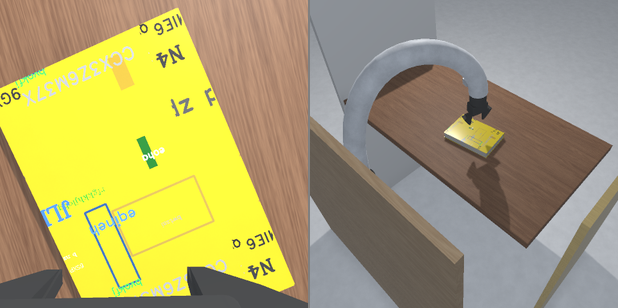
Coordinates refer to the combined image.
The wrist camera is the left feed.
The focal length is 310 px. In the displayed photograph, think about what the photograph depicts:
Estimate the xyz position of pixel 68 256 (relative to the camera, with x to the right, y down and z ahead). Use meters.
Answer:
(-0.055, 0.066, 0.200)

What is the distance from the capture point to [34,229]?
0.225m

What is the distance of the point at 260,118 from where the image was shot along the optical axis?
22.1 centimetres

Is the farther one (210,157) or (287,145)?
(287,145)

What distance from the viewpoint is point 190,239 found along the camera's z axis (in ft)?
0.657

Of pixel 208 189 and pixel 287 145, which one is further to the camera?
pixel 287 145

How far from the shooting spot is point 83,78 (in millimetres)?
192

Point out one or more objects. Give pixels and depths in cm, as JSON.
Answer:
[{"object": "book", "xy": [138, 167], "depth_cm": 19.7}]

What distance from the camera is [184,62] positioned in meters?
0.192

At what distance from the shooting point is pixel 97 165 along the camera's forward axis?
0.196 metres

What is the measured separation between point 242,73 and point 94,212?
13.9 centimetres

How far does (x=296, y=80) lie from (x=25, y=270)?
0.239 metres

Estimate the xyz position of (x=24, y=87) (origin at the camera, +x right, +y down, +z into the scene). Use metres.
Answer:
(-0.081, -0.041, 0.192)

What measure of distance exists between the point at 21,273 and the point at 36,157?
0.309 feet

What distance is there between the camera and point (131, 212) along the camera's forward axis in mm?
199

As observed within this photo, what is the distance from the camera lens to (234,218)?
0.200m

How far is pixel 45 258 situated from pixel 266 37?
8.77 inches
